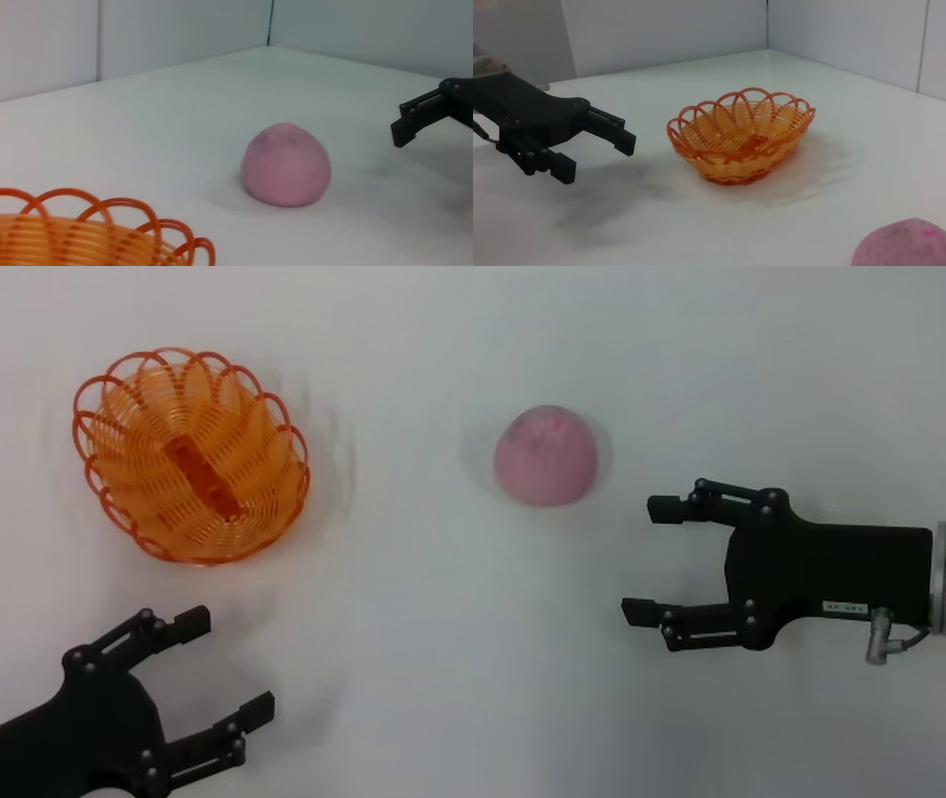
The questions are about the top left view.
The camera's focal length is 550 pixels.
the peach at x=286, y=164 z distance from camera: 361 mm
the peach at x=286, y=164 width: 60 mm
